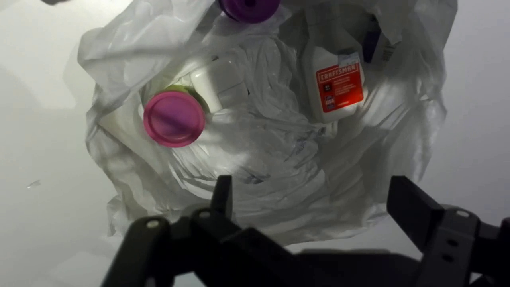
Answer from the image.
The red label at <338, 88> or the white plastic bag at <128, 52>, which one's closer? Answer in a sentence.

Checking the white plastic bag at <128, 52> against the red label at <338, 88>, the one with less depth is the white plastic bag.

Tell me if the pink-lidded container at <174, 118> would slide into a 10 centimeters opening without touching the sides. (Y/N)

Y

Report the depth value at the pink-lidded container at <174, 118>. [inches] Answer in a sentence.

The distance between the lens and the pink-lidded container at <174, 118> is 10 inches.

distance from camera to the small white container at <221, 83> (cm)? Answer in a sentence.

The distance between the lens and the small white container at <221, 83> is 27 centimeters.

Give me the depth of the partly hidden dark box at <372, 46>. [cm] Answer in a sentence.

The camera is separated from the partly hidden dark box at <372, 46> by 28 centimeters.

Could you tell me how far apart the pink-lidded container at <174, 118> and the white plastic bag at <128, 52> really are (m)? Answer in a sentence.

A string stretched from the pink-lidded container at <174, 118> to the white plastic bag at <128, 52> would measure 0.06 meters.

